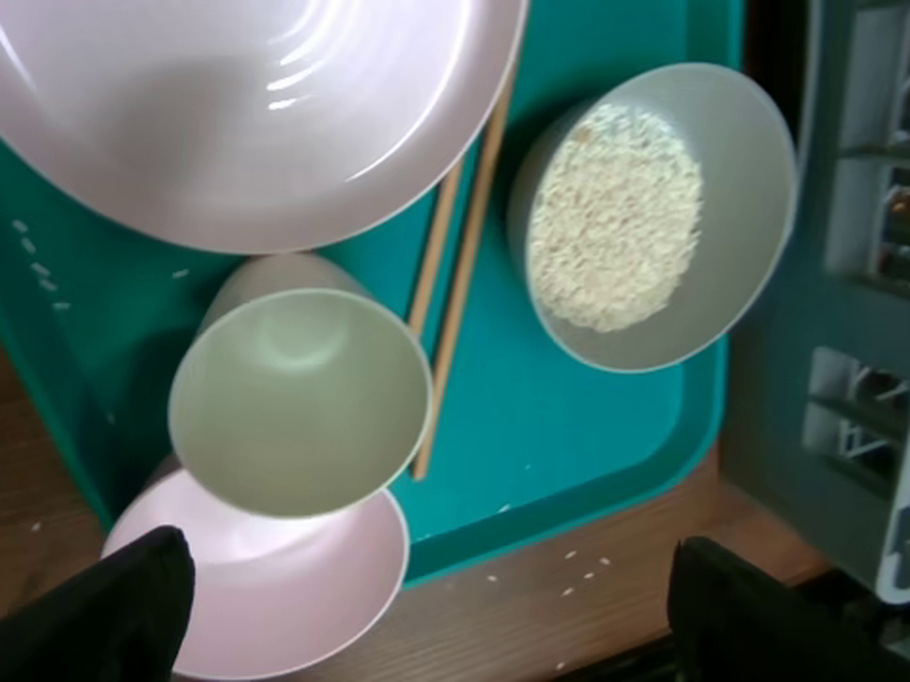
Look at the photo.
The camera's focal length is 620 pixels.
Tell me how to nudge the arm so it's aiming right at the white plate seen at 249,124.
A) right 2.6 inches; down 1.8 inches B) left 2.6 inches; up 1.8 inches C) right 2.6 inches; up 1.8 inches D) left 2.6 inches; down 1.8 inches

B

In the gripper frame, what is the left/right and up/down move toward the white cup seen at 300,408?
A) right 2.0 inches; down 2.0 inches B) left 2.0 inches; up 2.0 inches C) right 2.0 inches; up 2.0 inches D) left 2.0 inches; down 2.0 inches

D

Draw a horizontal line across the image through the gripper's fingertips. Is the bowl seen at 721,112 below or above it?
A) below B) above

B

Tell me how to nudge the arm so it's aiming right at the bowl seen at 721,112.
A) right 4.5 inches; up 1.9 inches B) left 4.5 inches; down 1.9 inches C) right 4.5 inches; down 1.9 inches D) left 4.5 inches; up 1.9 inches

A

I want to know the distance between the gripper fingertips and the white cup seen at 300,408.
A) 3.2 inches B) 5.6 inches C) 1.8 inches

B

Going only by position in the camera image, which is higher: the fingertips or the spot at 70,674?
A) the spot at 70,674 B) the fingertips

B

